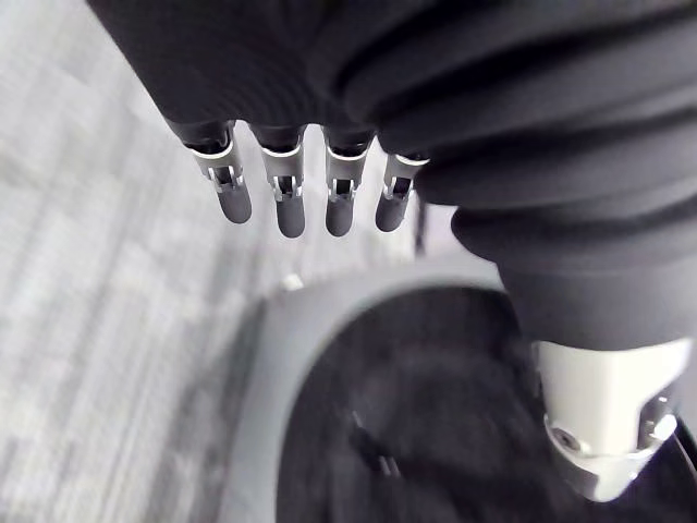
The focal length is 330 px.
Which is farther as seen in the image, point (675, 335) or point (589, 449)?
point (589, 449)

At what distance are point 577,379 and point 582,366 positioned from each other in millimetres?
19

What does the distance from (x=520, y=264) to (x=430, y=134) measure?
0.106 ft

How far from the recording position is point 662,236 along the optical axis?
0.052 m

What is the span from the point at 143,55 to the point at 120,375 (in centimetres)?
60.0

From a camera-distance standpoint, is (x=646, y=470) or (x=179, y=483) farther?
(x=179, y=483)

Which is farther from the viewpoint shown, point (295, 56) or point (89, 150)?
point (89, 150)

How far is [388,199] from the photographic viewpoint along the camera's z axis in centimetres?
16.8

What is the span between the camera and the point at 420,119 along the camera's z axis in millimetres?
61

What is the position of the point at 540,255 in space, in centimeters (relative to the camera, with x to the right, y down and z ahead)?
(3.6, -0.4, 6.3)

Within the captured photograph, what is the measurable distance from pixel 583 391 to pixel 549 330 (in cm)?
6.2

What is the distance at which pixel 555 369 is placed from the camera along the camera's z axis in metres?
0.114

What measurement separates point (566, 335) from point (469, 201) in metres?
0.042

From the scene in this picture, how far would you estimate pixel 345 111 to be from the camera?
78 millimetres

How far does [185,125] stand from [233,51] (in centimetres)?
4.3

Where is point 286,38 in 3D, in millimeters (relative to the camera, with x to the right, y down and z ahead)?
(-12, -43, 61)

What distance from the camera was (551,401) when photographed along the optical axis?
138 millimetres

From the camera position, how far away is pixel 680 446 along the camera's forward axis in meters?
0.224

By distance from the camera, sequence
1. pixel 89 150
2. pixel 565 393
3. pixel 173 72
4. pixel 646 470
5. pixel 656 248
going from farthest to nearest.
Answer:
pixel 89 150 → pixel 646 470 → pixel 565 393 → pixel 173 72 → pixel 656 248

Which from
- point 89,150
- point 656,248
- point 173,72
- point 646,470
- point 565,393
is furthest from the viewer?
point 89,150

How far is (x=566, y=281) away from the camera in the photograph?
68 millimetres

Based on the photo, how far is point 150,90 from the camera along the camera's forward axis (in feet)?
0.277

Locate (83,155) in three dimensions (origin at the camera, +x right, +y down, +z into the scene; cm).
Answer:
(-42.1, -18.4, 51.3)
